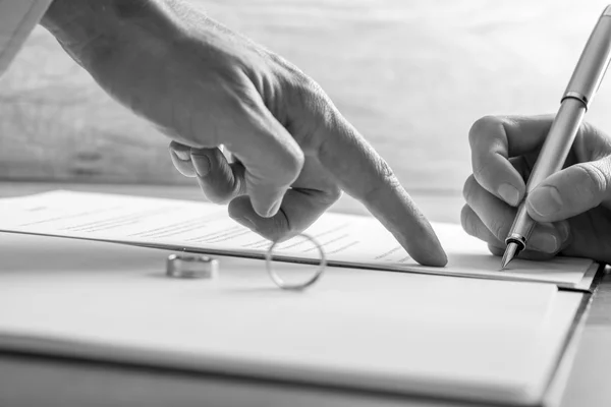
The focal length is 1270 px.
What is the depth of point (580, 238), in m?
0.59
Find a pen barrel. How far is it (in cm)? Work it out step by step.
Location: (548, 163)
Endpoints: (513, 242), (576, 100)
Apparent span = √((576 - 513)² + (242 - 100)²) = 155 px
Physical span ≈ 7.0 cm
Distance = focal length · physical span / apparent span = 1270 · 7.0 / 155 = 57.4 cm
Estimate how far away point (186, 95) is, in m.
0.48
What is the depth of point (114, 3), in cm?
50.1
